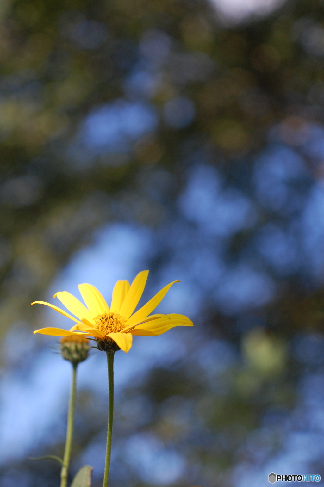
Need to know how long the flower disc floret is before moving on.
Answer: 1.5 centimeters
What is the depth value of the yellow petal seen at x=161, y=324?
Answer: 20.8 centimeters
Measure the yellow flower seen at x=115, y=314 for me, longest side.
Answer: 7.3 centimeters
